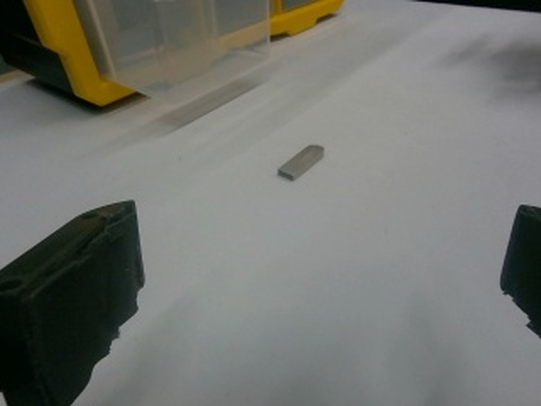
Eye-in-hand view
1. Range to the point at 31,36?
Around 11.6 inches.
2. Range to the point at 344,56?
Around 15.3 inches.
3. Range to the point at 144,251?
Around 7.4 inches.
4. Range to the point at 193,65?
Around 10.4 inches.
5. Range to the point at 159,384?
Around 5.4 inches.
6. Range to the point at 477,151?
Around 9.4 inches.
